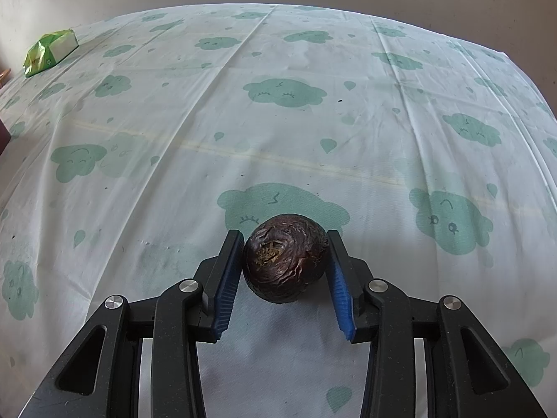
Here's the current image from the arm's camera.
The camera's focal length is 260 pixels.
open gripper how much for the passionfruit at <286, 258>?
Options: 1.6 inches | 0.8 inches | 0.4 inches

1.6 inches

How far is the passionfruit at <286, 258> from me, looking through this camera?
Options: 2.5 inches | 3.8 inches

3.8 inches

